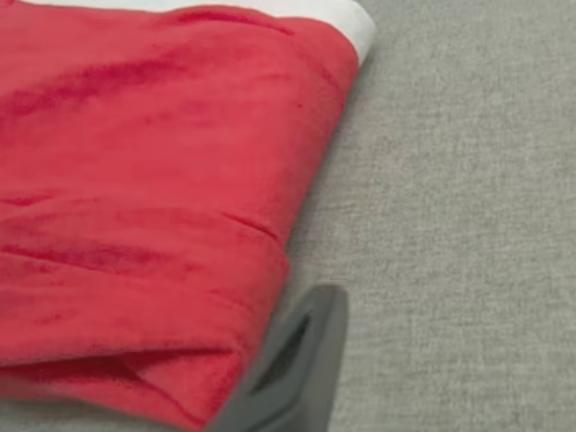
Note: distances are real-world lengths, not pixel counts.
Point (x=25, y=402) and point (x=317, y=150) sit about 9.7 centimetres from each other.
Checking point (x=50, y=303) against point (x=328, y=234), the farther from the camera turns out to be point (x=328, y=234).
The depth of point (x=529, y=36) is 22.6 centimetres.
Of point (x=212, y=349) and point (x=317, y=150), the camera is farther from point (x=317, y=150).
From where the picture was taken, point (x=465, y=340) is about 14.1 centimetres away.
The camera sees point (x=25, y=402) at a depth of 18.2 centimetres.
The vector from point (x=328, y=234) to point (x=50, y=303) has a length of 6.6 centimetres.
